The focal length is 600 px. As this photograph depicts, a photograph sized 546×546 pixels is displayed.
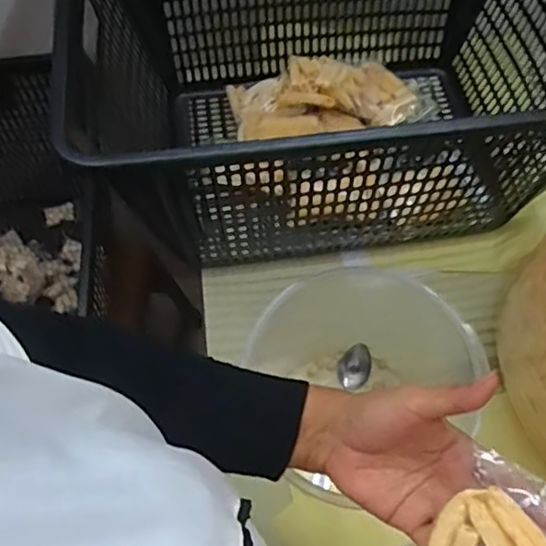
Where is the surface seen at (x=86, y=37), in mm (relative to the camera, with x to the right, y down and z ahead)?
(-209, -267, 666)

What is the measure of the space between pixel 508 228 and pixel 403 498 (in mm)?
491

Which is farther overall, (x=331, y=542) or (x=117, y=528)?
(x=331, y=542)

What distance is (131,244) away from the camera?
1.145 m

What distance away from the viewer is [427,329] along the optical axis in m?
0.707

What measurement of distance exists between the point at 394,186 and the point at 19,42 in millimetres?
652

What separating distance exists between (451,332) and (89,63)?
0.529 m

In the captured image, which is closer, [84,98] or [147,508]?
[147,508]

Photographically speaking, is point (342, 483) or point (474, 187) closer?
point (342, 483)

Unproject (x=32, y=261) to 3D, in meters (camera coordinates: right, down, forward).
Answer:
(-0.428, -0.025, 1.092)

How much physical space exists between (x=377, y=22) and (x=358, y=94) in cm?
12.3

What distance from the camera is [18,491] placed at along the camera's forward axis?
0.231m

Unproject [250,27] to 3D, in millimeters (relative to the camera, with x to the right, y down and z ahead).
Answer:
(-32, -367, 867)

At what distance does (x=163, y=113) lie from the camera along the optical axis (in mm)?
874

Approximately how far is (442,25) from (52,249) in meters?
0.775

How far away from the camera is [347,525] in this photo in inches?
25.23

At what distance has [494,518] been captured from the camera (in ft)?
1.188

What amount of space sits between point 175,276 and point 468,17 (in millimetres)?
708

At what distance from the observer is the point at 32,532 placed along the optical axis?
22.5cm

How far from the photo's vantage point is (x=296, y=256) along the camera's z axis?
2.538 ft

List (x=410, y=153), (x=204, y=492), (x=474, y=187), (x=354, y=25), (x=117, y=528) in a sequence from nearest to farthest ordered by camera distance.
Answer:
(x=117, y=528) → (x=204, y=492) → (x=410, y=153) → (x=474, y=187) → (x=354, y=25)

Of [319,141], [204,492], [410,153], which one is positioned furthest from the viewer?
[410,153]

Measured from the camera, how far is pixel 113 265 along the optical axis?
3.806ft
